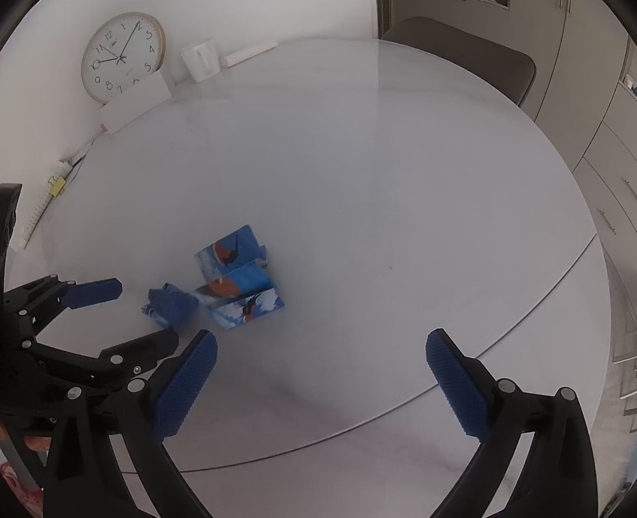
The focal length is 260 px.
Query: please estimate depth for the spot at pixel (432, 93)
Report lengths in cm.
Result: 32 cm
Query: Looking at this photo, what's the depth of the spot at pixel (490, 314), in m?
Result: 0.17 m
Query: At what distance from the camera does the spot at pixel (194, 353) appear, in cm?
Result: 9 cm
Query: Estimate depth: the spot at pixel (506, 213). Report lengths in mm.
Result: 207 mm
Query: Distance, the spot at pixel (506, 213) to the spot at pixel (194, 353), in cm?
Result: 28 cm
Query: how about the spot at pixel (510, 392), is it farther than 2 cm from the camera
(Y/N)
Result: Y
